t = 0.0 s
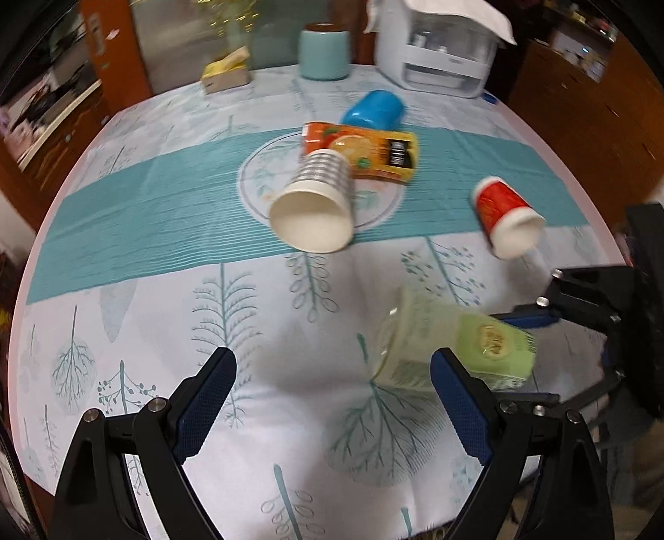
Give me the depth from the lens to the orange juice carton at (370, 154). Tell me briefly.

Looks like 10.2 inches.

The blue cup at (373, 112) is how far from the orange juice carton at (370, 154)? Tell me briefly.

About 3.7 inches apart.

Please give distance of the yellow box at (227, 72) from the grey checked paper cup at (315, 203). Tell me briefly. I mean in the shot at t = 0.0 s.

Just about 19.1 inches.

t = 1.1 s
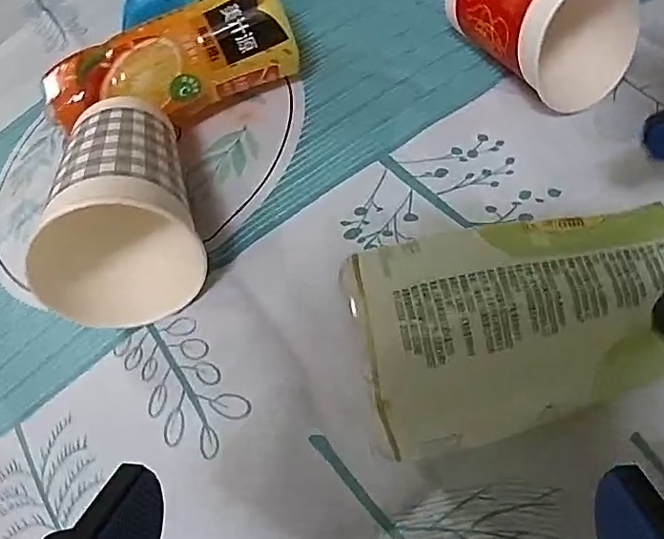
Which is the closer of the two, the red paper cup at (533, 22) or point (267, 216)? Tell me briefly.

the red paper cup at (533, 22)

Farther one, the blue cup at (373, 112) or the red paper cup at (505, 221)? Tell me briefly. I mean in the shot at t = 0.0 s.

I'd go with the blue cup.

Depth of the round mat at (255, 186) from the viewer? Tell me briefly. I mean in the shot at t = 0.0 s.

That's 11.4 inches.

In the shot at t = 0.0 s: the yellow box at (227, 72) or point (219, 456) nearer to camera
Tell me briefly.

Looks like point (219, 456).

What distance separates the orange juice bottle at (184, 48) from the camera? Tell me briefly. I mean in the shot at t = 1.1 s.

I'd estimate 10.3 inches.

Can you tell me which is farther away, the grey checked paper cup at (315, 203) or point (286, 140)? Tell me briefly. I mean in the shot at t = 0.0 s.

Point (286, 140) is the more distant one.

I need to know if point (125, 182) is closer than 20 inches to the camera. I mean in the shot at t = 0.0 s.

yes

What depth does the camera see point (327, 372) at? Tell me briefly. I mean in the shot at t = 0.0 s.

Point (327, 372) sits about 7.6 inches away.

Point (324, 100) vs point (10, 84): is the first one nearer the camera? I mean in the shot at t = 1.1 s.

yes

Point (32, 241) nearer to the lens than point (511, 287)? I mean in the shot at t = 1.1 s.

no

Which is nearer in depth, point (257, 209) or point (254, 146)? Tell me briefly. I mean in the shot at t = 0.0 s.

Point (257, 209), I think.

